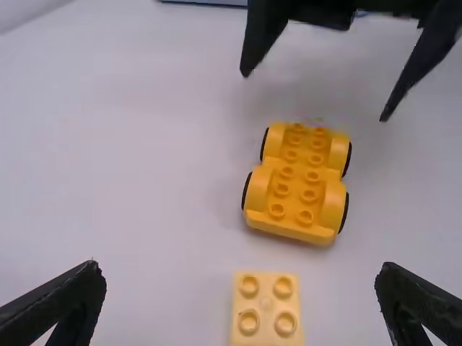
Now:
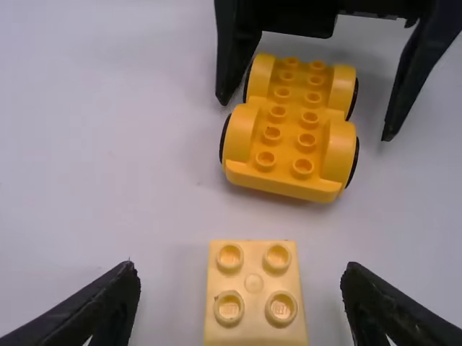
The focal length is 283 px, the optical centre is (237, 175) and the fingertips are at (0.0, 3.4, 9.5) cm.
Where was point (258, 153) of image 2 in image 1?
[271, 205]
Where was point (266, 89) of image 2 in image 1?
[278, 150]
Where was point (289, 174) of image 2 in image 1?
[295, 222]
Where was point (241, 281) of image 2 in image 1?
[257, 302]
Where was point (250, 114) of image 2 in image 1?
[266, 172]
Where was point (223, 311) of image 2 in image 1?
[244, 323]
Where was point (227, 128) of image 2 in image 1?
[249, 184]
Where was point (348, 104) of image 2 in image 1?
[343, 164]
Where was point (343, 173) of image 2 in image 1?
[335, 222]
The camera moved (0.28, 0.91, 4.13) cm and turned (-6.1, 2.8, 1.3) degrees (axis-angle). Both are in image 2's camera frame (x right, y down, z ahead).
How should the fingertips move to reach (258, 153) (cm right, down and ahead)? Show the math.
Same point in image 1: (271, 205)
Lens distortion: small
With the camera's turn undone = (271, 205) rotated by (6.1, -2.8, -1.3) degrees = (257, 174)
Parallax in y = 174 - 153 = 21 px
Pixels from centre = 174 - 175 = -1 px
Depth = (focal length * move down - pixels from centre * move ahead) / parallax = (283 * 0.91 - (-1) * 4.13) / 21 = (257.53 - (-4.13)) / 21 = 261.66 / 21 = 12.5 cm
Right of the camera = (x - centre x) * depth / focal length = (258 - 237) * 12.5 / 283 = 0.9 cm
Down from the camera = (y - centre y) * depth / focal length = (153 - 175) * 12.5 / 283 = -1.0 cm
Offset = (right, down, depth) - fingertips = (0.9, -1.0, 12.5) - (0.0, 3.4, 9.5) = (0.9, -4.4, 3.0) cm
Is that point where the fingertips would close? no
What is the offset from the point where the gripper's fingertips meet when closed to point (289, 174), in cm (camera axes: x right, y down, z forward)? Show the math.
Same point in image 1: (295, 222)
Lens distortion: small
With the camera's turn undone = (295, 222) rotated by (6.1, -2.8, -1.3) degrees = (281, 190)
Parallax in y = 190 - 174 = 16 px
Pixels from centre = 190 - 175 = 15 px
Depth = (focal length * move down - pixels from centre * move ahead) / parallax = (283 * 0.91 - 15 * 4.13) / 16 = (257.53 - 61.95) / 16 = 195.58 / 16 = 12.2 cm
Right of the camera = (x - centre x) * depth / focal length = (289 - 237) * 12.2 / 283 = 2.2 cm
Down from the camera = (y - centre y) * depth / focal length = (174 - 175) * 12.2 / 283 = 0.0 cm
Offset = (right, down, depth) - fingertips = (2.2, 0.0, 12.2) - (0.0, 3.4, 9.5) = (2.2, -3.4, 2.7) cm
Is that point where the fingertips would close? no
